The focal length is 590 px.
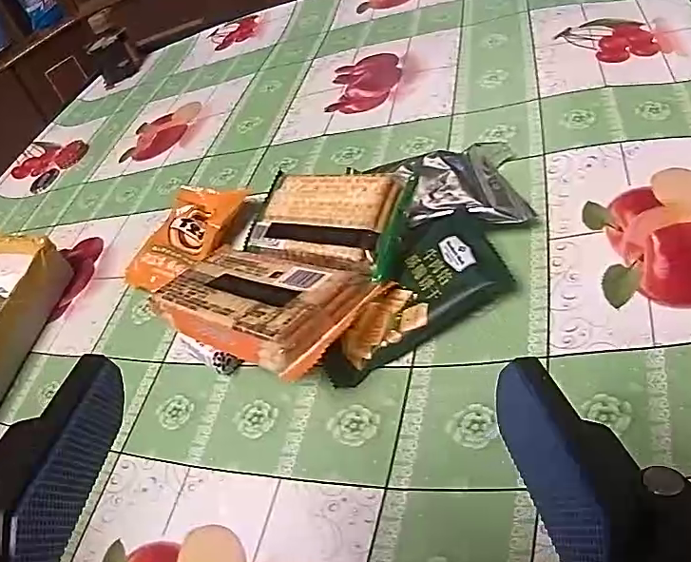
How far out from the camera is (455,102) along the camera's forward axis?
15.22 inches

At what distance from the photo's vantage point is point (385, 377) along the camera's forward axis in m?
0.260

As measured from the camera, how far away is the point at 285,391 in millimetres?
271

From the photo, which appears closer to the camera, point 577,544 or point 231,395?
point 577,544

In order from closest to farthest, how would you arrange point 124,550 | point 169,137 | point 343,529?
point 343,529
point 124,550
point 169,137

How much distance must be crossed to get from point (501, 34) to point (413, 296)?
277 mm

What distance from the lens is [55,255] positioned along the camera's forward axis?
388 mm

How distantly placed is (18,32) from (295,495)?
1.733m

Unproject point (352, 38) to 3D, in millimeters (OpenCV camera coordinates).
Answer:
(8, -226, 517)

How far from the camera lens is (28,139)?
1555mm

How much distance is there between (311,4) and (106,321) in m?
0.442

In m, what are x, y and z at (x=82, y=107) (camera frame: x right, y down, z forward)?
(-0.339, -0.217, 0.675)

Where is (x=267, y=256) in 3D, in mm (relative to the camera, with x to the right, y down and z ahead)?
(-41, -13, 308)

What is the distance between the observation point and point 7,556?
0.066 meters

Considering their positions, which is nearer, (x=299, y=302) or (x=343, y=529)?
(x=343, y=529)

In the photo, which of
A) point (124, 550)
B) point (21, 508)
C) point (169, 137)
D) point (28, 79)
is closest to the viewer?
point (21, 508)

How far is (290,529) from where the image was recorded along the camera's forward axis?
0.223 m

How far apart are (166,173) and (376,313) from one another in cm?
27.3

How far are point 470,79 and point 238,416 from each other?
0.929 feet

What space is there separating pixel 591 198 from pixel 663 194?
0.129 ft

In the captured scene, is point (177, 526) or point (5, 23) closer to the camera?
point (177, 526)

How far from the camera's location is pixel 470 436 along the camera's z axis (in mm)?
225

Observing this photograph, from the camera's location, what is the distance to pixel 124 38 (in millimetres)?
670
